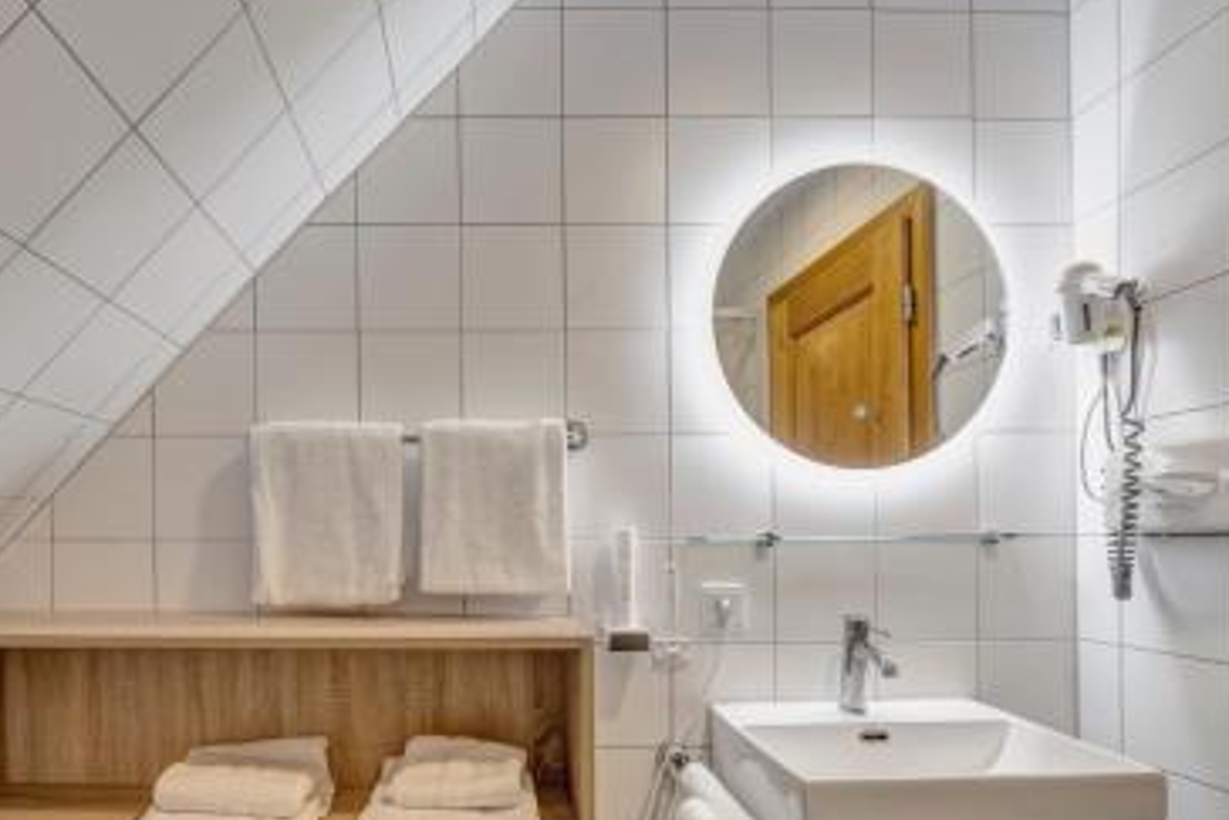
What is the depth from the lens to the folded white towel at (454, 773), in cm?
138.6
